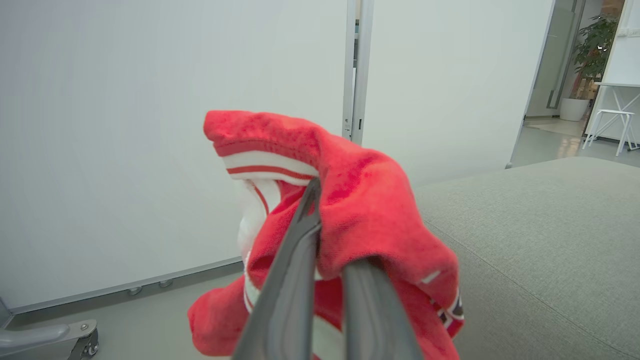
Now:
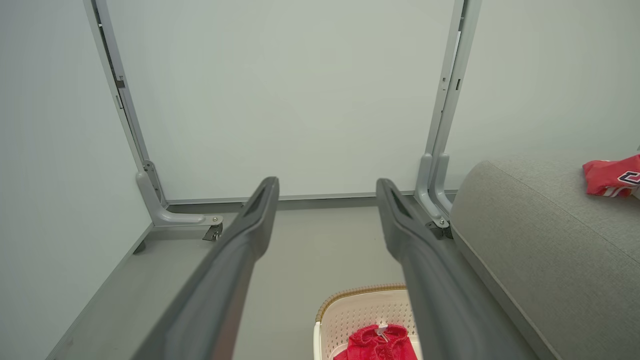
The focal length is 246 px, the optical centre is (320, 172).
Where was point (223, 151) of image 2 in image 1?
[86, 231]
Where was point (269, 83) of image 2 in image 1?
[142, 139]
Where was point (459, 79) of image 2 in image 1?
[360, 119]
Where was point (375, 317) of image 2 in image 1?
out of view
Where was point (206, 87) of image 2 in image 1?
[49, 151]
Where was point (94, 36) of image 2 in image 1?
out of view
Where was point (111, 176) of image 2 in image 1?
out of view
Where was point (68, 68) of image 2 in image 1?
out of view
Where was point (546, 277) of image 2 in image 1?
[475, 329]
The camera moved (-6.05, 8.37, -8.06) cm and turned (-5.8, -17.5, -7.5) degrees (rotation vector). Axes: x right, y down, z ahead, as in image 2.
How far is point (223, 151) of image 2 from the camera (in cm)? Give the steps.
In image 1: (86, 231)
Lens distortion: too large to triangulate
Depth by eye: about 80.8 cm
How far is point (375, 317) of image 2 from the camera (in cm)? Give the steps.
In image 1: out of view, so can't triangulate
Depth by eye: about 51.2 cm
